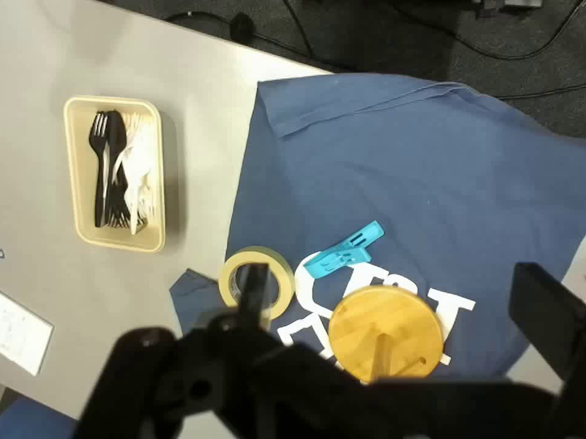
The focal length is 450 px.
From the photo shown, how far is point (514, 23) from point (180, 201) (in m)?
0.99

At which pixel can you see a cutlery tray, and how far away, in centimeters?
(115, 237), 70.9 centimeters

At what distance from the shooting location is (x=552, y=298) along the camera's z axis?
5.12 inches

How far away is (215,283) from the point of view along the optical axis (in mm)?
716

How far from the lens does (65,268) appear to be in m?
0.80

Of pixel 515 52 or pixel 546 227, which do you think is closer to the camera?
pixel 546 227

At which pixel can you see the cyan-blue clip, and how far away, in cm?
(342, 251), 61.6 cm

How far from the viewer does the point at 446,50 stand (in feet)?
3.95

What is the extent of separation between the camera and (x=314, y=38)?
128.6cm

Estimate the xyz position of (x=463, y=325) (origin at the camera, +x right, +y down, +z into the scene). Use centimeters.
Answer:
(23.4, 14.6, 61.0)

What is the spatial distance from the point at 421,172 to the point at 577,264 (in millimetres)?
228

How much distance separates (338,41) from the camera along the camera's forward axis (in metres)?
1.27

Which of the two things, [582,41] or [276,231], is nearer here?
[276,231]

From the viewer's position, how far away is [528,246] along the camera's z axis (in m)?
0.57

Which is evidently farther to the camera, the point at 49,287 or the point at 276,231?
the point at 49,287

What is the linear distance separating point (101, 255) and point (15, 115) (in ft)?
0.85

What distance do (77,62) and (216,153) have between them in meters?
0.25

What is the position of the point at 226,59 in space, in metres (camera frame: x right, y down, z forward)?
(-0.088, -0.213, 0.598)

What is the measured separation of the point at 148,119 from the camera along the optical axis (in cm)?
63.6

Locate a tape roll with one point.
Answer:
[257, 283]
